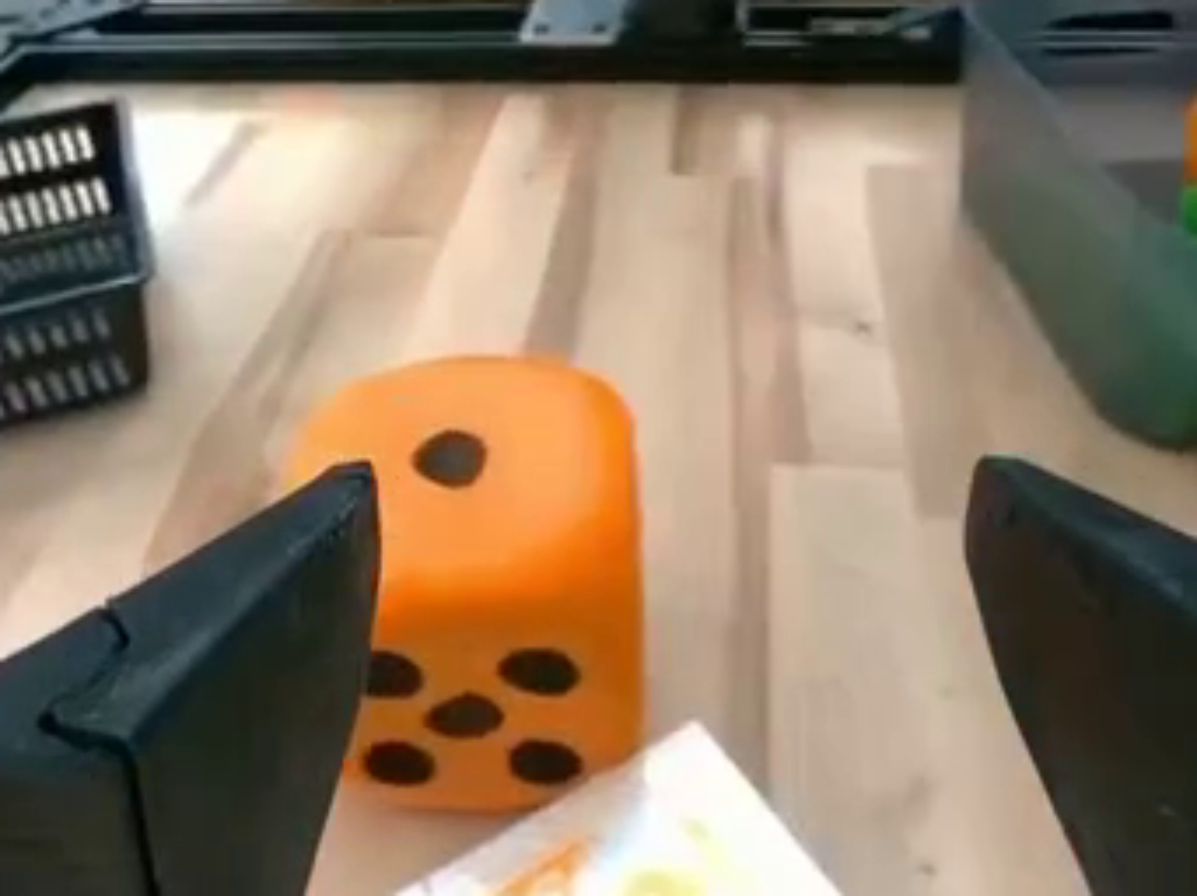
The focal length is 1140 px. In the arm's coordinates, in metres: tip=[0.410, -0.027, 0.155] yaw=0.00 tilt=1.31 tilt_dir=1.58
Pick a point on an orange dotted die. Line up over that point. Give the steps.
Orange dotted die: pixel (463, 568)
Spot straight below the gripper: below the picture
Error right in the picture ≈ -0.038 m
Error up in the picture ≈ 0.078 m
Picture right, in the arm's axes = (cos(yaw), sin(yaw)) = (cos(0.00), sin(0.00)) = (1.000, 0.000)
Picture up, in the arm's axes = (-sin(yaw), cos(yaw)) = (0.000, 1.000)
Move = error right * picture right + error up * picture up = -0.038 * (1.000, 0.000) + 0.078 * (0.000, 1.000) = (-0.038, 0.078) m
Target = tip + move = (0.410, -0.027) + (-0.038, 0.078) = (0.372, 0.051) m
Length of the move = sqrt((-0.038)^2 + 0.078^2) = 0.087 m
Lined up to begin with (within 0.02 m)? 0.087 >= 0.02, so no
